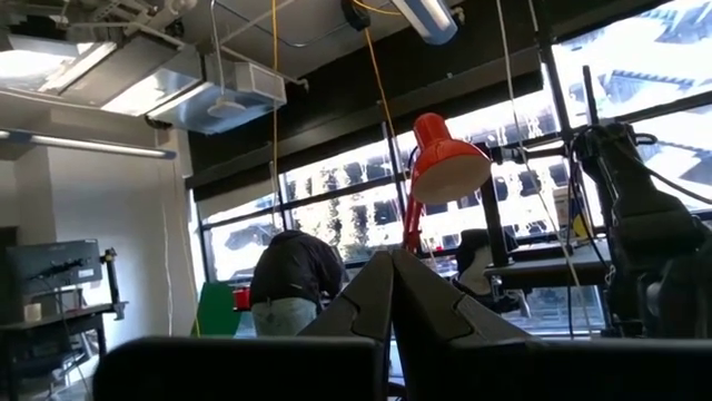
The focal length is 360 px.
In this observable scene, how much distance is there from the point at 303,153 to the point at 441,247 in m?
1.787

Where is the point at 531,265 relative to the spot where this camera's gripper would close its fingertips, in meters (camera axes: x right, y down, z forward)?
(0.483, 0.157, 0.919)

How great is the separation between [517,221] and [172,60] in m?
3.174

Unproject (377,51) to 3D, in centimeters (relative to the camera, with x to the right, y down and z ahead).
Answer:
(17.6, -146.7, 346.1)

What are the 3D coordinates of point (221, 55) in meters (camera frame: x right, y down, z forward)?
(-1.223, -1.325, 3.185)

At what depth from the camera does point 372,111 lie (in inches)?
137.67

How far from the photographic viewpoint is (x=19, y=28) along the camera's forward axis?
200.1 cm

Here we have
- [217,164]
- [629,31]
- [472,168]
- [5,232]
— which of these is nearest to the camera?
[472,168]

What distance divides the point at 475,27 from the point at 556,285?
2748 mm

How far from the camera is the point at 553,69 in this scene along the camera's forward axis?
2.974m

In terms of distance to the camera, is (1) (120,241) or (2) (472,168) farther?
(1) (120,241)

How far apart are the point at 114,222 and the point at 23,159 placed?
101.0 cm

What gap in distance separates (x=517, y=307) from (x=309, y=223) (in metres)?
2.221

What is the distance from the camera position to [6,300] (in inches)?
91.16

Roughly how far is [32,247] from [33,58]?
1203 mm

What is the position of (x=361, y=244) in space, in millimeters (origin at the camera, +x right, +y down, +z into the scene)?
(16, 413, 3712)

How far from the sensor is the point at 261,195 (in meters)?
4.294

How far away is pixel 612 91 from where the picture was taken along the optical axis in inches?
110.57

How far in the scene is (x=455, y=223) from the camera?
3430mm

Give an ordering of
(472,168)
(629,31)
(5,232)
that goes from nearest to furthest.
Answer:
(472,168) → (629,31) → (5,232)

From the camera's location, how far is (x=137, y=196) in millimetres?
4048

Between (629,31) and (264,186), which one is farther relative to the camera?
(264,186)

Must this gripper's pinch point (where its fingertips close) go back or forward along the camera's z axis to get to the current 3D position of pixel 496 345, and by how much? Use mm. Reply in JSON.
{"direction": "back", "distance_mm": 67}

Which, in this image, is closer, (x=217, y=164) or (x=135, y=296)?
(x=135, y=296)

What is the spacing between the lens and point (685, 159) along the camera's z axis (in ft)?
8.634

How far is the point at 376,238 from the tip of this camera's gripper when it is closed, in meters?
3.543

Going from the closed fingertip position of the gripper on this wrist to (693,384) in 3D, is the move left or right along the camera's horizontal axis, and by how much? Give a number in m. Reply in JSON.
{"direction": "right", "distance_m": 0.023}
